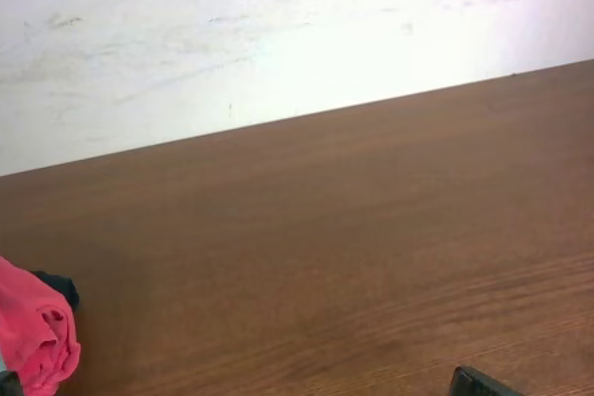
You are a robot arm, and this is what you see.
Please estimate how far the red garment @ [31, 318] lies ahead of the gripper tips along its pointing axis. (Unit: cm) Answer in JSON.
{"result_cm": 14.6}
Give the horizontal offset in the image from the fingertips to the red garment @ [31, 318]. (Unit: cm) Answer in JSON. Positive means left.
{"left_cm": 12.7}
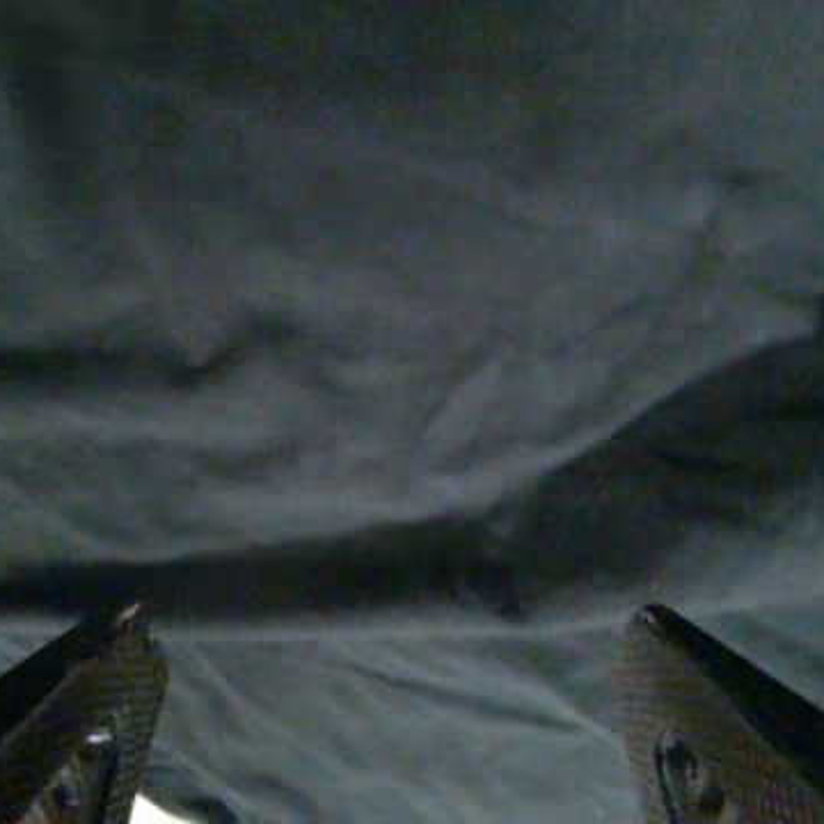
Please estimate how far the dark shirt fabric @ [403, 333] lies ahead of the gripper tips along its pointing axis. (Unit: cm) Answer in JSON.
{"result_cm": 9.8}
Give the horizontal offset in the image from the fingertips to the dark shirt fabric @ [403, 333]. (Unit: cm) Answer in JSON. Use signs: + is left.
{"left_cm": -0.4}
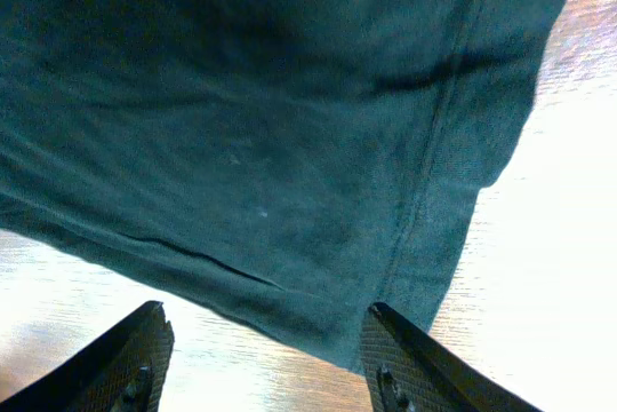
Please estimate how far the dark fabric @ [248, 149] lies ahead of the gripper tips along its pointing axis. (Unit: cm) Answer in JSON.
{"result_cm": 7.3}
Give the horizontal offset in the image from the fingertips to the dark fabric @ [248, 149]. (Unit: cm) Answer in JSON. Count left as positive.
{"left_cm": 0.7}
